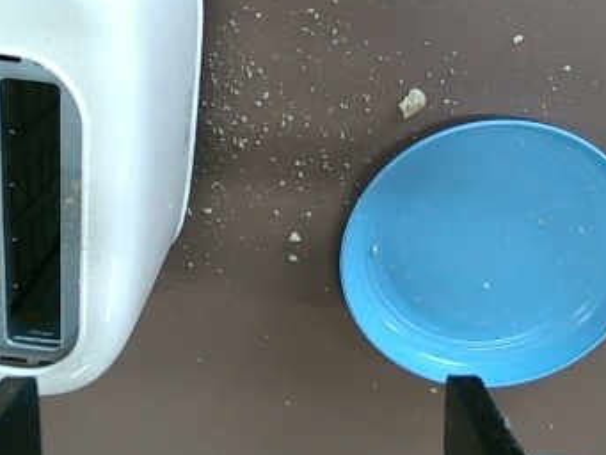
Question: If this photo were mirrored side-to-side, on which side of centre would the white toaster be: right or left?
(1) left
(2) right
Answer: 2

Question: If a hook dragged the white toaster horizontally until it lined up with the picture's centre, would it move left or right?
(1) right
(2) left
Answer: 1

